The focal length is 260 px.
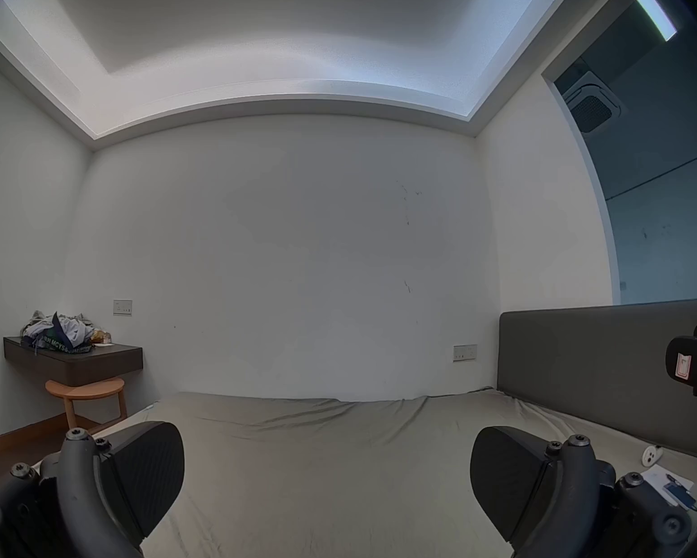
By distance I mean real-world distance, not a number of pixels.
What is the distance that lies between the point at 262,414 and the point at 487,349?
4.562 feet

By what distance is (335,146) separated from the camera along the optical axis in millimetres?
1555

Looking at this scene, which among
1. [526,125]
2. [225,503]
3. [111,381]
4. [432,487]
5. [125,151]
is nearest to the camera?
[225,503]

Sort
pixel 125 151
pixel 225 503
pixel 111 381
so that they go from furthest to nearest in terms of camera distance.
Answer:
pixel 125 151
pixel 111 381
pixel 225 503

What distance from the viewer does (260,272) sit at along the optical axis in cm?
137.2

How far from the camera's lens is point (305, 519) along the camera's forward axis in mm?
408

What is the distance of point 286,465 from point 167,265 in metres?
1.31

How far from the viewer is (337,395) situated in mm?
1322

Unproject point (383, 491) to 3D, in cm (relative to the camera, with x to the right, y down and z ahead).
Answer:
(10.6, 56.8, 52.9)

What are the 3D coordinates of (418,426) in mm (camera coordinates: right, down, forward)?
(312, 630, 967)

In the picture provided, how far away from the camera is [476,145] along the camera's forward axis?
1.72 metres

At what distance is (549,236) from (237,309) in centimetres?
177.6

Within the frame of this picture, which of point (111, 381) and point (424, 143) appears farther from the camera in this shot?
point (424, 143)

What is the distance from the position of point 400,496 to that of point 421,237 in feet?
4.42

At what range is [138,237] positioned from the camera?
1.30m

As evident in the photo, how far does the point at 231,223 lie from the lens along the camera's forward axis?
4.571ft

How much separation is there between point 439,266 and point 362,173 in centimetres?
75.1

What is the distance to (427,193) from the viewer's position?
5.194ft

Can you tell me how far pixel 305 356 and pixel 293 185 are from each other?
1007 millimetres

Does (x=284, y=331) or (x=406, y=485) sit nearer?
(x=406, y=485)

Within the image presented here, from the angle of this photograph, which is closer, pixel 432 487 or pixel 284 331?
pixel 432 487

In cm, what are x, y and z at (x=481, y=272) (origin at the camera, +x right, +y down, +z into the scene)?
(86.8, -5.6, 154.7)

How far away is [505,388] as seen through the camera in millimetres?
1307
